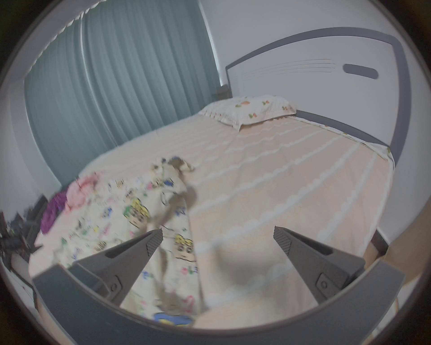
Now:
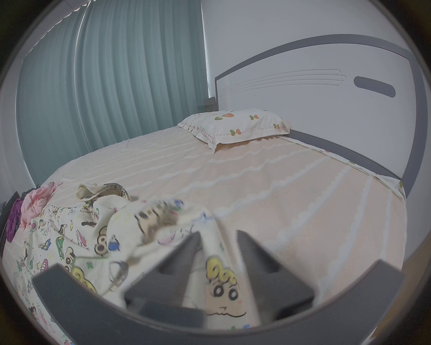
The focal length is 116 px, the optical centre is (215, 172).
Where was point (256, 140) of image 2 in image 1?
[269, 120]
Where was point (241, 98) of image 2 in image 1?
[253, 85]
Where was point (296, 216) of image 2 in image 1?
[294, 159]
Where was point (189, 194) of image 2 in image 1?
[230, 154]
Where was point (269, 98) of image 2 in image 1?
[277, 84]
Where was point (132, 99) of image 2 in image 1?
[150, 94]
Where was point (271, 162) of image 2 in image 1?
[279, 134]
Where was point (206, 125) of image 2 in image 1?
[228, 112]
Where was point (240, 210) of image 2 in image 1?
[262, 158]
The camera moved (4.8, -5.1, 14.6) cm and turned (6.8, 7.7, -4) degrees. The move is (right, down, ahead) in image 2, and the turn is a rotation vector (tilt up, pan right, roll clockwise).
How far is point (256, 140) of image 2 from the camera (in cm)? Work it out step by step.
Same point in image 1: (269, 120)
Lens distortion: too large to triangulate
Estimated depth: about 44.0 cm
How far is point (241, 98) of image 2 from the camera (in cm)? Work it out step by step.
Same point in image 1: (253, 85)
Lens distortion: too large to triangulate
Estimated depth: about 74.0 cm
